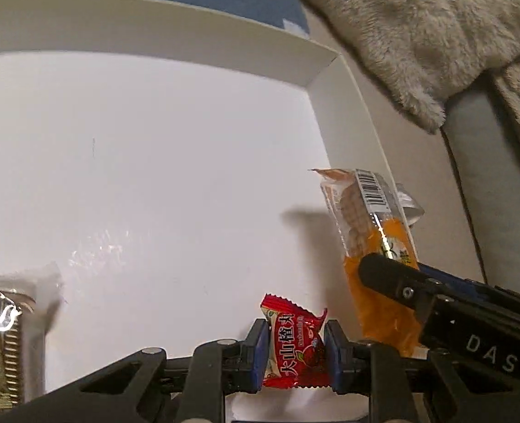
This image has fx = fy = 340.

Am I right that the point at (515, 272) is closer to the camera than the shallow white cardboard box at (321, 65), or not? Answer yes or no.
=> no
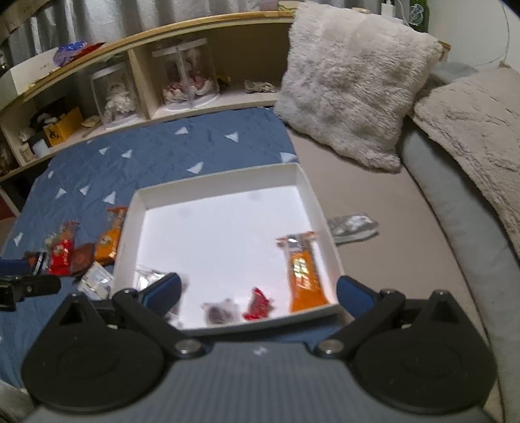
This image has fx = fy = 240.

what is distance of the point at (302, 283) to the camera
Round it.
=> 32 centimetres
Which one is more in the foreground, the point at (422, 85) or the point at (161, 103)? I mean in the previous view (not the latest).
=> the point at (161, 103)
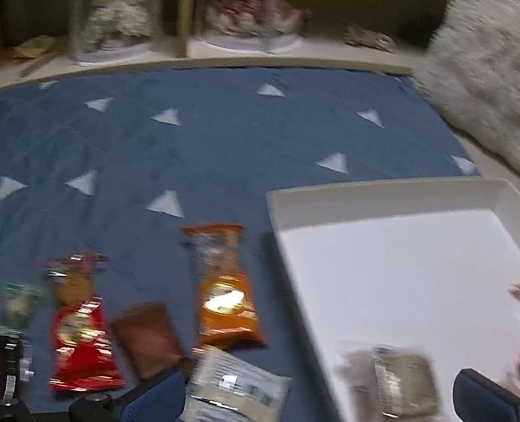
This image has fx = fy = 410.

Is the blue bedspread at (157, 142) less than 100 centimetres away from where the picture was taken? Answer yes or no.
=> yes
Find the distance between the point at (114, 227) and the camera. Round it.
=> 41 centimetres
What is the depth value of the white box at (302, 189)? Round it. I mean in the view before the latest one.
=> 44 centimetres
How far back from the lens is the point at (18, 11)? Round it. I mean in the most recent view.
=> 75 centimetres
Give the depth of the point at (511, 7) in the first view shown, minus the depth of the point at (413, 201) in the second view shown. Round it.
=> -16 centimetres
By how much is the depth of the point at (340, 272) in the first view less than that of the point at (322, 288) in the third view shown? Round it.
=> 14 centimetres
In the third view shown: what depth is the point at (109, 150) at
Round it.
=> 49 centimetres
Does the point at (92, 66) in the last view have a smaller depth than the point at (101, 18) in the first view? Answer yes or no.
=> no
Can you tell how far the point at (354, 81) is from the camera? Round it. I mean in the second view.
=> 43 centimetres
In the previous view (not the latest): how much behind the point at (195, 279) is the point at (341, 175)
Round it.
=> 16 centimetres
